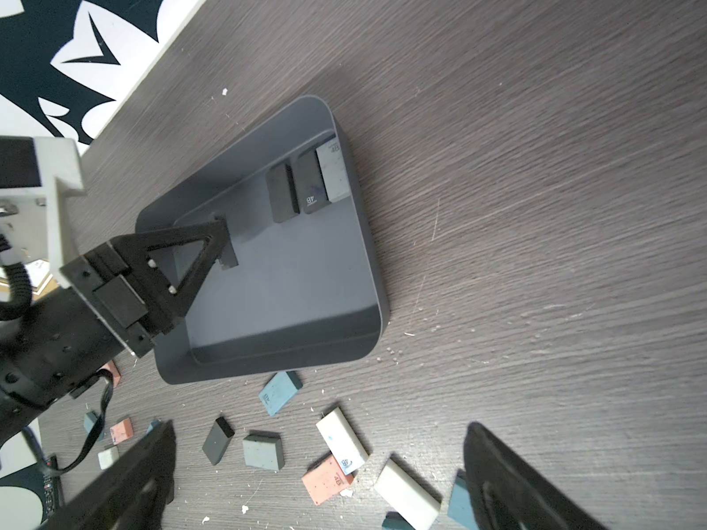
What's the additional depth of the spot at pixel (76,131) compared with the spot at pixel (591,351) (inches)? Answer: about 10.9 inches
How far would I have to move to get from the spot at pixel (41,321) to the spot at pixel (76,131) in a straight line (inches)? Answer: about 19.2 inches
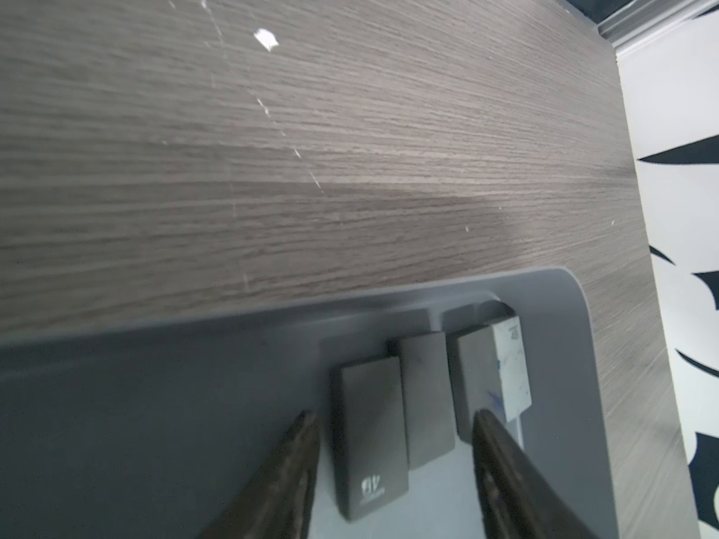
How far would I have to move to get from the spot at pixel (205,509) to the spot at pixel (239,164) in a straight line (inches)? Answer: about 3.6 inches
